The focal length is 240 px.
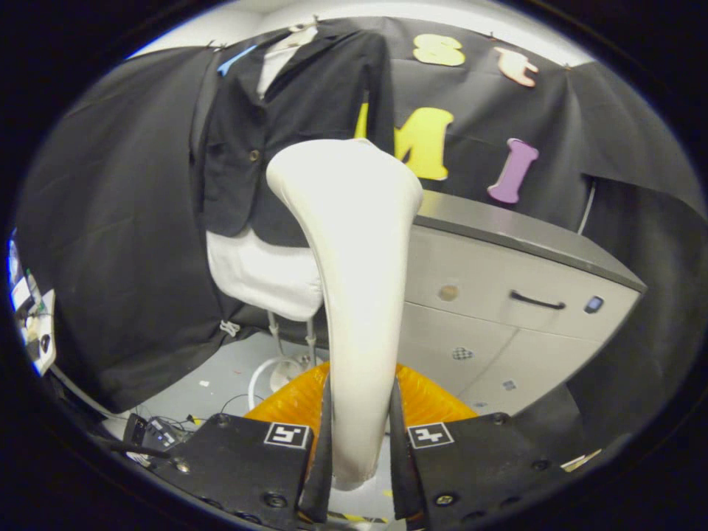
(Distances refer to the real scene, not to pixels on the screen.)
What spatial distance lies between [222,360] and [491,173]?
0.98 meters

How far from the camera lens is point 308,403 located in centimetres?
9.0

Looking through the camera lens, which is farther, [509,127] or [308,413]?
[509,127]

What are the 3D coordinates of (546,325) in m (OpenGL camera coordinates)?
(0.319, -0.114, -0.286)

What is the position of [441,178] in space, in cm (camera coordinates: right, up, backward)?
(25.4, 29.7, -62.2)

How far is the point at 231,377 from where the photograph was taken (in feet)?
1.54

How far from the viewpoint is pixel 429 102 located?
1.647ft

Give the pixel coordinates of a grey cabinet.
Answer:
[521, 295]

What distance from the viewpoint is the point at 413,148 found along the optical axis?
1.949ft

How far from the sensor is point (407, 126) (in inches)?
22.10

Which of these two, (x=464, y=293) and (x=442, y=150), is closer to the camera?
(x=464, y=293)

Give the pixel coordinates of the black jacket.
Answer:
(285,139)

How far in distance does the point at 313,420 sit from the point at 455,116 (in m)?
0.78

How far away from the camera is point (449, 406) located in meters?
0.08

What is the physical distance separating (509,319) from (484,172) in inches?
20.52

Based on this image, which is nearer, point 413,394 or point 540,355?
point 413,394

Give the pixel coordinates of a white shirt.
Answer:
(259, 268)

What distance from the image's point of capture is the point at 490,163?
0.56 m

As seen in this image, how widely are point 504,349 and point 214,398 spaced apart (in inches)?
24.59

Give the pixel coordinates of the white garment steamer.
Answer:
(359, 295)

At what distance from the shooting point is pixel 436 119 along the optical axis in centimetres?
52.9
